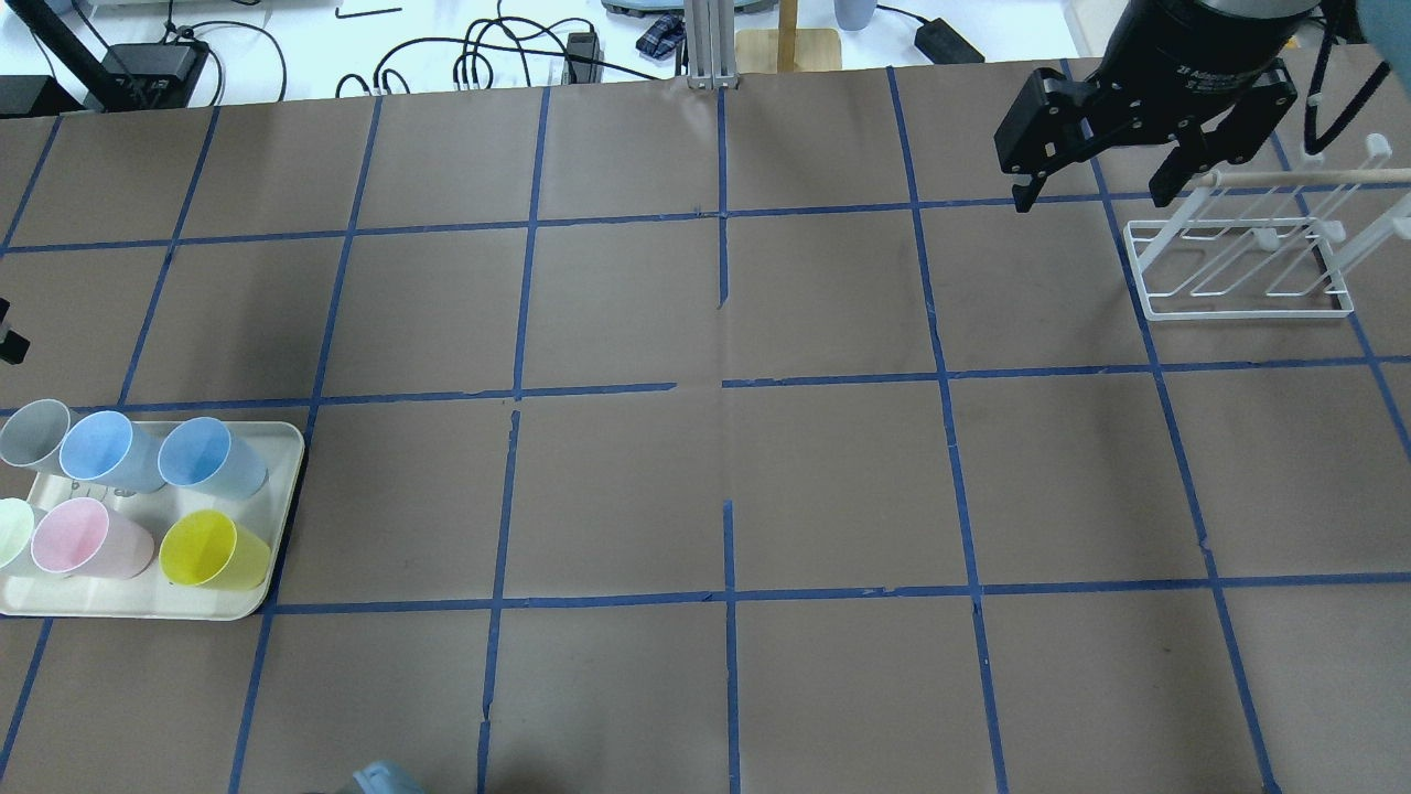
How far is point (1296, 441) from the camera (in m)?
0.823
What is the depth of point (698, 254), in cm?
95.6
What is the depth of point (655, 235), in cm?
98.0
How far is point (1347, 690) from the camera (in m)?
0.723
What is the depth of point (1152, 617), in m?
0.757
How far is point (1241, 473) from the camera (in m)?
0.807
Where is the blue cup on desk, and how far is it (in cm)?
(852, 14), 118.1 cm
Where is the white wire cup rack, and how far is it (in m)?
(1252, 251), 0.904 m
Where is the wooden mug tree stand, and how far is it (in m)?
(787, 47), 1.137 m
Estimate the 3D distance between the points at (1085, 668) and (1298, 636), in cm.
20.8
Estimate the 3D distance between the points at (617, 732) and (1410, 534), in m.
0.813
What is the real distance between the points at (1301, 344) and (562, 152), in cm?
92.1
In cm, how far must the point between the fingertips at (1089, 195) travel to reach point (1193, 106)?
12.6
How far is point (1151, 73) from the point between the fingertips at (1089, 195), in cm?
13.6
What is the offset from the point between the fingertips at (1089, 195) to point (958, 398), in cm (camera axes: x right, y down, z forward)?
2.4, 13.7, 34.6
